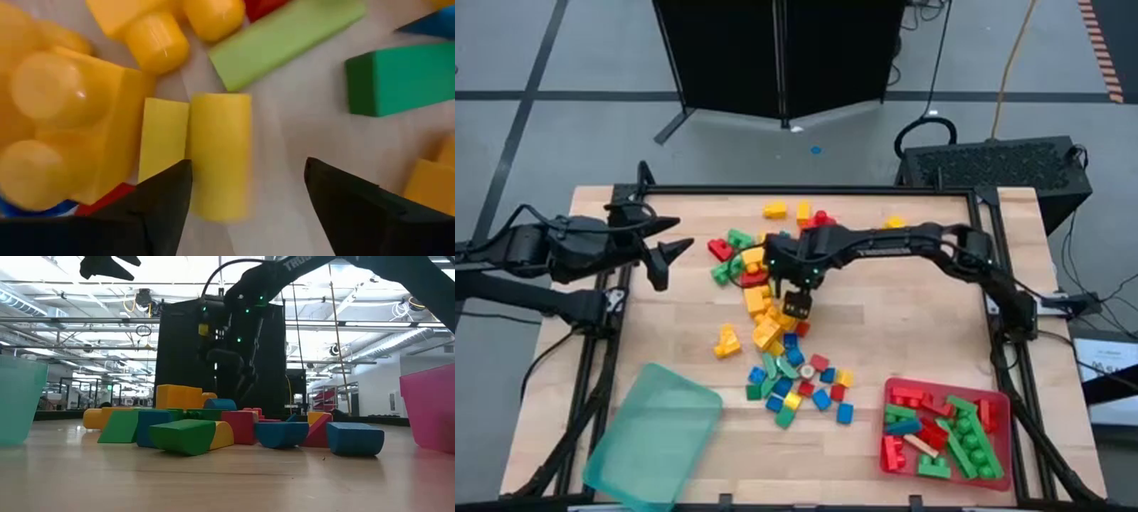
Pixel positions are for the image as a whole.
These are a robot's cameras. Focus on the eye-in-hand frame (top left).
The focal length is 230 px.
From the hand's current position, the large yellow studded brick at pixel (64, 121) is to the left.
Aligning the fingers with the large yellow studded brick at pixel (64, 121), as seen in the wrist camera, takes a vertical move of 3 cm up.
With the gripper as reference, the small yellow block at pixel (218, 148) sits to the left.
